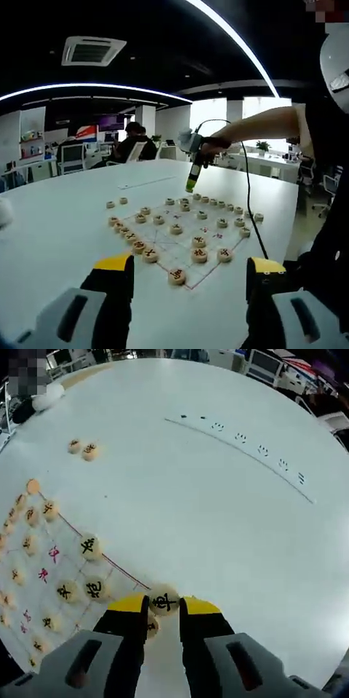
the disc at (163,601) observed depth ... 0.107 metres
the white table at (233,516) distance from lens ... 0.166 metres
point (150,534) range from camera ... 0.157 metres
